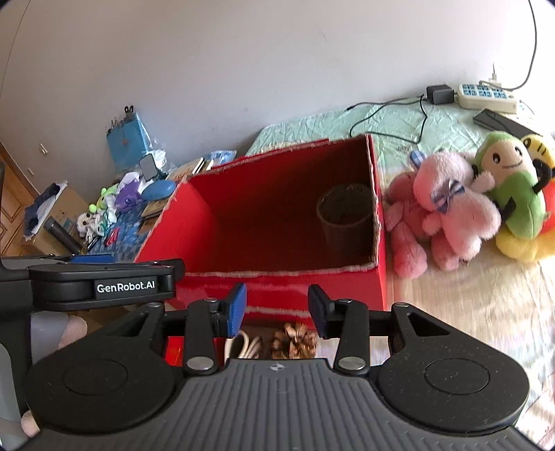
I'm trying to tell which is farther from the camera, the spot at pixel column 408, row 238 or the spot at pixel column 120, row 85. the spot at pixel column 120, row 85
Please tell me the depth of the spot at pixel column 441, row 82 as seen from the camera. about 0.461m
Distance, the spot at pixel column 313, row 185 to the spot at pixel column 69, row 143? about 1.436m
Could you check if the spot at pixel column 313, row 185 is closer to the camera than 0.4m? yes
What's the camera depth reading for the spot at pixel column 244, row 250? about 0.364m
Find the distance between the spot at pixel column 69, row 143 and the camera. about 1.011m
Give me the depth of the spot at pixel column 90, row 65. about 0.645m
